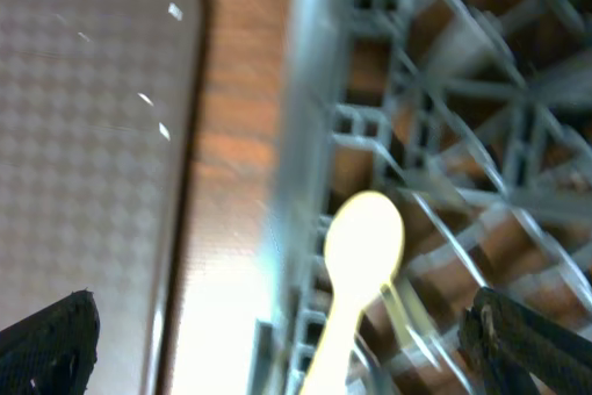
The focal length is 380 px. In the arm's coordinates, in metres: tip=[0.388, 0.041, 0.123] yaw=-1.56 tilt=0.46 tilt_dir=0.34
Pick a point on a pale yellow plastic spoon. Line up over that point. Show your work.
Pale yellow plastic spoon: at (363, 248)
Where the gripper would land: (295, 280)
Gap right in the picture ≈ 0.027 m
Gap up in the picture ≈ 0.005 m
Picture right, in the arm's axes = (cos(yaw), sin(yaw)) = (cos(-1.56), sin(-1.56)) = (0.011, -1.000)
Picture up, in the arm's axes = (-sin(yaw), cos(yaw)) = (1.000, 0.011)
Move = gap right × picture right + gap up × picture up = 0.027 × (0.011, -1.000) + 0.005 × (1.000, 0.011) = (0.005, -0.027) m
New position = tip + move = (0.388, 0.041) + (0.005, -0.027) = (0.393, 0.014) m
Length of the move = √(0.005² + (-0.027)²) = 0.027 m
Lined up before moving (within 0.02 m)? 0.027 ≥ 0.02, so no
